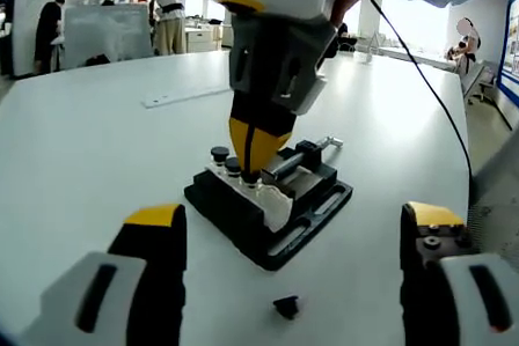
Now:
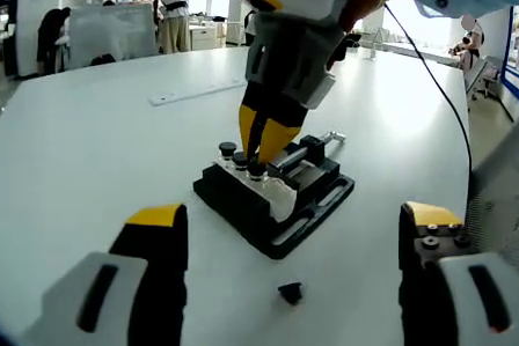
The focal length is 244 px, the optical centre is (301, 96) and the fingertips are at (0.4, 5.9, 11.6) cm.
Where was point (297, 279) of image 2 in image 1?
[293, 292]
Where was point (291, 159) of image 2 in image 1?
[286, 164]
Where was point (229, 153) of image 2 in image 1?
[222, 158]
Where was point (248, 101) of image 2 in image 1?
[236, 106]
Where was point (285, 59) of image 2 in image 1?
[271, 62]
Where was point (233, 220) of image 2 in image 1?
[226, 229]
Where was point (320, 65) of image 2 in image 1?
[309, 67]
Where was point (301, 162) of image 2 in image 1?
[297, 168]
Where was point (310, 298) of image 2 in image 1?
[307, 312]
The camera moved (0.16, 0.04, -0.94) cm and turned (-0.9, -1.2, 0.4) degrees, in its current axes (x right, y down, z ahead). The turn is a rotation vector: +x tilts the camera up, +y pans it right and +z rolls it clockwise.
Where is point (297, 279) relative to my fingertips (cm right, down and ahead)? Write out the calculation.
Same point in image 1: (293, 292)
Lens distortion: too large to triangulate
Depth ~ 16.4 cm
Right of the camera ~ -0.4 cm
Down from the camera ~ 15.5 cm
From the fingertips = (right, down, depth) - fingertips = (-0.4, 15.5, 16.4) - (0.4, 5.9, 11.6) = (-0.8, 9.6, 4.8) cm
Between the fingers? no
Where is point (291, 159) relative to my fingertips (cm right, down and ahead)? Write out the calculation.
Same point in image 1: (286, 164)
Lens distortion: small
With the camera's turn undone = (286, 164) rotated by (0.9, 1.2, -0.4) degrees = (292, 160)
Disparity in x = 292 - 291 = 1 px, too small to triangulate
Depth ~ 27.8 cm
Right of the camera = (x - centre x) * depth / focal length = (291 - 301) * 27.8 / 244 = -1.1 cm
Down from the camera = (y - centre y) * depth / focal length = (159 - 96) * 27.8 / 244 = 7.2 cm
From the fingertips = (right, down, depth) - fingertips = (-1.1, 7.2, 27.8) - (0.4, 5.9, 11.6) = (-1.5, 1.3, 16.2) cm
Between the fingers? no
